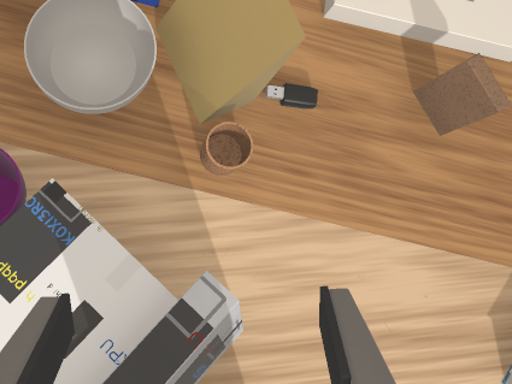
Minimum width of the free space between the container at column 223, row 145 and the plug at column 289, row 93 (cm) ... 3.7
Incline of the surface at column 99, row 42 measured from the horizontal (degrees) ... 0
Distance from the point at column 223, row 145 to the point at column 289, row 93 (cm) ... 6.0
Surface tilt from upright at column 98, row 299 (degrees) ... 90
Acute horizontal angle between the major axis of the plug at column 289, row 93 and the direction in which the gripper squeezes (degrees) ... 7
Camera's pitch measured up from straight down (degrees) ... 14
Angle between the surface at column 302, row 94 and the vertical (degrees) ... 90
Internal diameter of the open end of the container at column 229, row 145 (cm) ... 2.8
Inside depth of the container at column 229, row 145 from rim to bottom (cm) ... 3.1
